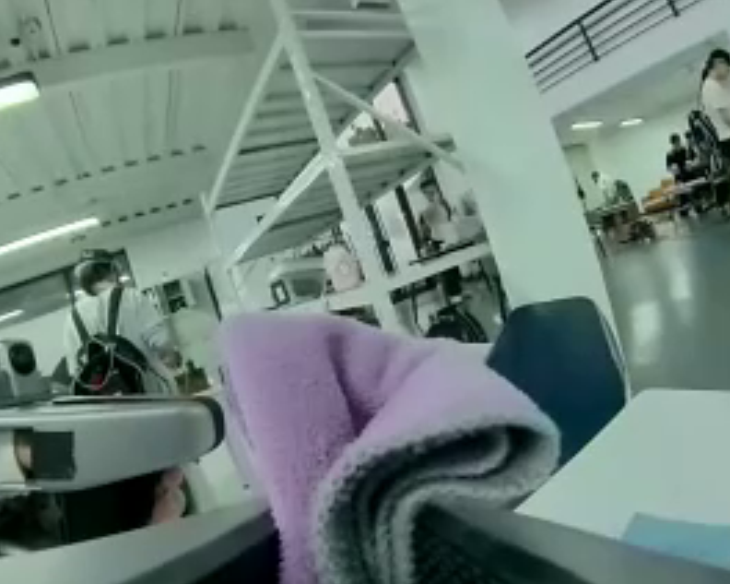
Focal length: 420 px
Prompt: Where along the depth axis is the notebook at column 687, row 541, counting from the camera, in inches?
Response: Approximately 14.9 in.

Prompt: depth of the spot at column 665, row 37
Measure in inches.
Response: Somewhere near 175.1 in.

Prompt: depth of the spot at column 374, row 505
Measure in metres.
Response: The spot at column 374, row 505 sits about 0.089 m away.

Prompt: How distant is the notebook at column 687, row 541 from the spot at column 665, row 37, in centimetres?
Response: Approximately 664.1 cm.

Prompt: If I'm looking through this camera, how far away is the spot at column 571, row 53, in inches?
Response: Looks like 218.8 in.

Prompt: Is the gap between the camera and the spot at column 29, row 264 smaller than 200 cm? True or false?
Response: false

